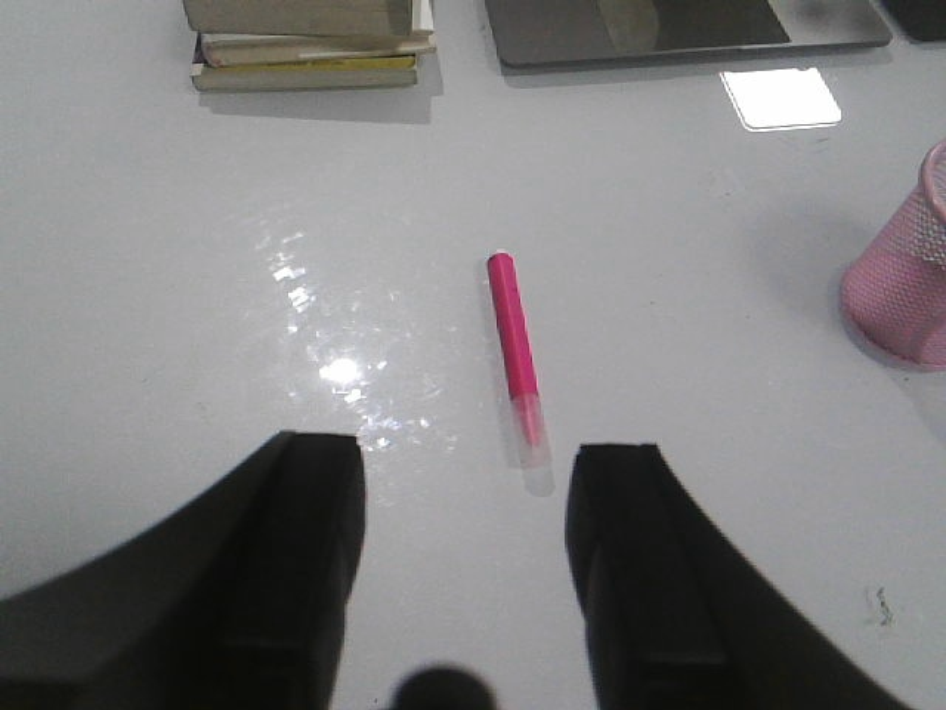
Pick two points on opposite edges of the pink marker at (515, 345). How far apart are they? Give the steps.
True size ≈ 12.6 cm
Edges: (499, 251), (536, 466)
Size in the image = √((536 − 499)² + (466 − 251)²) = 218 px
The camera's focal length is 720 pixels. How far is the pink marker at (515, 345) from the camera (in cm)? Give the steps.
Distance = focal length × true size ÷ size in the image = 720 × 12.6 ÷ 218 = 41.6 cm
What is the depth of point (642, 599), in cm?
8.1
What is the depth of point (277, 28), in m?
0.484
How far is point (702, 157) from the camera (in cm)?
49.2
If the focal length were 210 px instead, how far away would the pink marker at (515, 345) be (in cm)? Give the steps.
Distance = focal length × true size ÷ size in the image = 210 × 12.6 ÷ 218 = 12.1 cm
